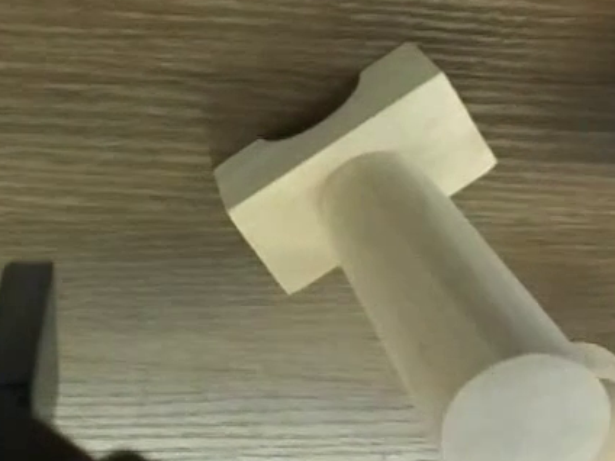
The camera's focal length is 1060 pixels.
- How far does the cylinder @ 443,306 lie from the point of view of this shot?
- Somewhere near 20.3cm.
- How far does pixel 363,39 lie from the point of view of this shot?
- Somewhere near 28.6cm.
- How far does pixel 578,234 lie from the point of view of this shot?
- Somewhere near 32.5cm.
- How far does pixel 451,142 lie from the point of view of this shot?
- Somewhere near 27.0cm.
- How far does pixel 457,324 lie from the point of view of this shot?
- Somewhere near 19.8cm.
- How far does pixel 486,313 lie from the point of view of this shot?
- Somewhere near 19.7cm.
